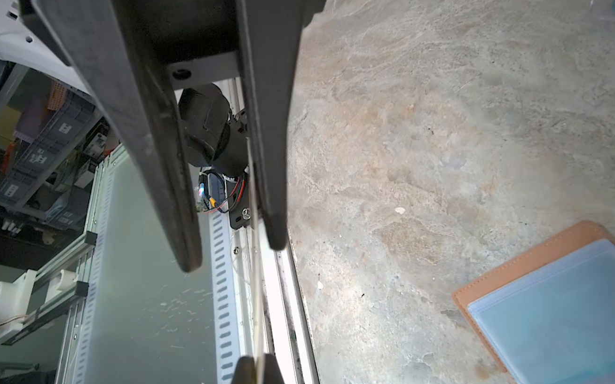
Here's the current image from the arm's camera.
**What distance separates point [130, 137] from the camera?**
approx. 7.4 cm

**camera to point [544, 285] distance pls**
approx. 25.8 cm

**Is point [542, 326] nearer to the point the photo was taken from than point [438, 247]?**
yes

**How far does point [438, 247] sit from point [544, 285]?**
approx. 7.4 cm

